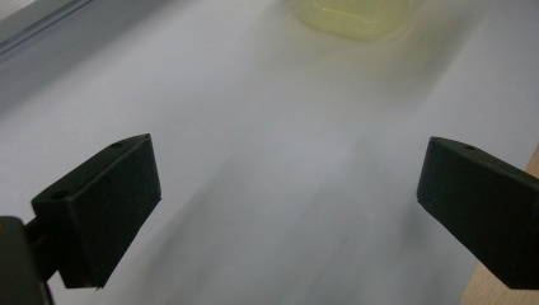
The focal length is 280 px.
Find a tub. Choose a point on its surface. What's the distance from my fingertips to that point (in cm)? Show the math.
Where the fingertips would meet: pixel (294, 157), depth ≈ 11.2 cm
Tub: pixel (356, 17), depth ≈ 16.7 cm
Ahead = object depth − fingertip depth = 16.7 − 11.2 = 5.5 cm
Right of the fingertips ≈ 4.3 cm
Down from the fingertips ≈ -8.5 cm
Total distance = √(ahead² + right² + down²) = √(5.5² + 4.3² + (-8.5)²) = 11.0 cm
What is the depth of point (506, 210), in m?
0.064
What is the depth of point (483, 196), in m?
0.069
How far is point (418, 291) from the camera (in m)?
0.103
